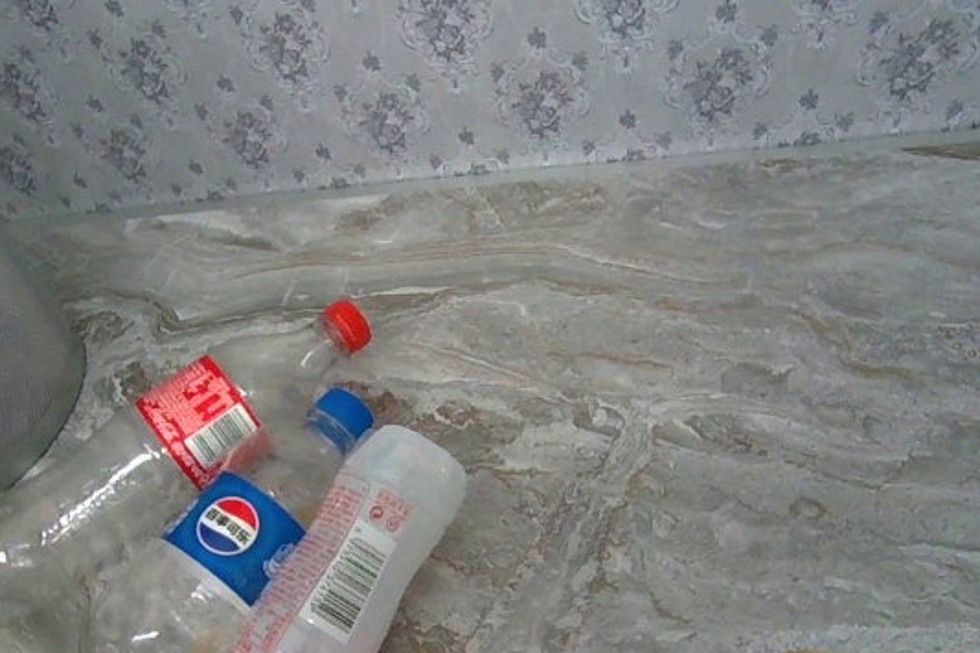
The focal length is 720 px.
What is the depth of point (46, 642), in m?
0.364
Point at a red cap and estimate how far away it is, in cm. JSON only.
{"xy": [342, 315], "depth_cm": 40.9}
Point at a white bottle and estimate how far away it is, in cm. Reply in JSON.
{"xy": [309, 641], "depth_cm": 27.7}
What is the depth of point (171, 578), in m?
0.308
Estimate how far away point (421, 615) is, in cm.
32.9
